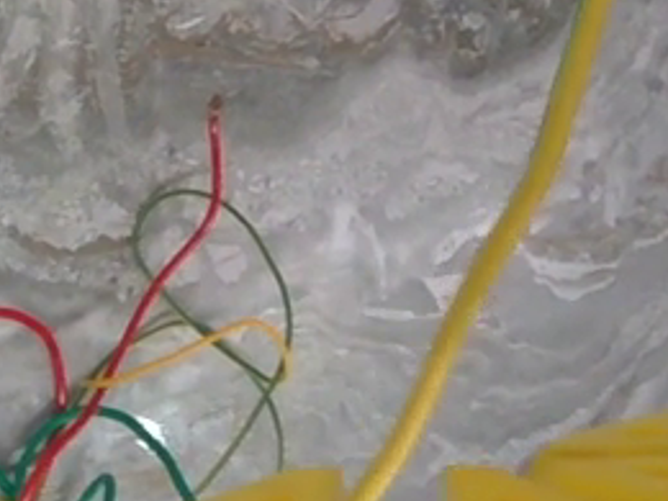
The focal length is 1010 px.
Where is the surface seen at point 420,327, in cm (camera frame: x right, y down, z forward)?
(3.3, 2.8, 38.6)

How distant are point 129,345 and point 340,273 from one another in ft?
0.268

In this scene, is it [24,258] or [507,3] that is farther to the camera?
[507,3]

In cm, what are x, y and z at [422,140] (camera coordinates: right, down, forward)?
(3.2, -4.0, 36.3)

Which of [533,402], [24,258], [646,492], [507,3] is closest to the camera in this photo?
[646,492]

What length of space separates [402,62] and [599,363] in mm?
195

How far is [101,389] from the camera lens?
296 mm

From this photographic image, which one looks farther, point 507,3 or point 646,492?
point 507,3

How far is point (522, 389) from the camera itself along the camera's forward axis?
1.430 ft

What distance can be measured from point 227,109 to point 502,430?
0.201 meters

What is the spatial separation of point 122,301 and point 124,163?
41 mm

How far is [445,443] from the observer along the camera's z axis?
0.410 meters

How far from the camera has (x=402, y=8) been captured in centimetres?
34.2

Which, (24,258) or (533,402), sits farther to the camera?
(533,402)

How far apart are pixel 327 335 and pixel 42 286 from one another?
108mm

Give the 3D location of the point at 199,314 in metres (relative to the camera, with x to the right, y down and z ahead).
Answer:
(-0.042, 0.019, 0.319)

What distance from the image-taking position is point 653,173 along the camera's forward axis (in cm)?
46.3

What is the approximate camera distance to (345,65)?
33.3cm

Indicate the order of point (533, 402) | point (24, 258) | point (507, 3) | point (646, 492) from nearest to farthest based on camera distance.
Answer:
point (646, 492) → point (24, 258) → point (507, 3) → point (533, 402)

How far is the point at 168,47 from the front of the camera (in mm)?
290

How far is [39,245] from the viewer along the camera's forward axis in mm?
280

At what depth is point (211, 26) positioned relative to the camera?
0.297 m

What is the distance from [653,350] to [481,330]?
0.433 feet
